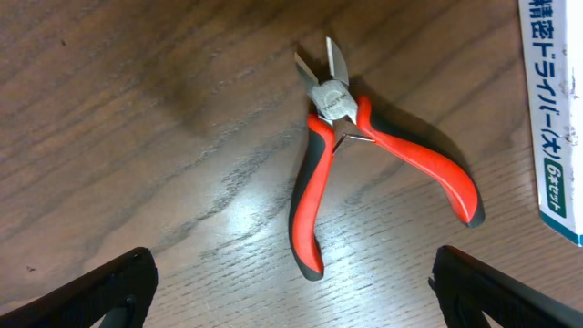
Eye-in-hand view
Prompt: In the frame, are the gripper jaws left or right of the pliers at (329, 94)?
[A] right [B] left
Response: [B] left

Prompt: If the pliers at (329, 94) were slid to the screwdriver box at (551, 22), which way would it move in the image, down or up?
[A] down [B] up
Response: [B] up

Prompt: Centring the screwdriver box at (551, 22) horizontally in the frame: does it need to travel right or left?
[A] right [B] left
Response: [B] left

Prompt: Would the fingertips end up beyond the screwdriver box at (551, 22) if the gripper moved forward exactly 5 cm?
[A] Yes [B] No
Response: [A] Yes

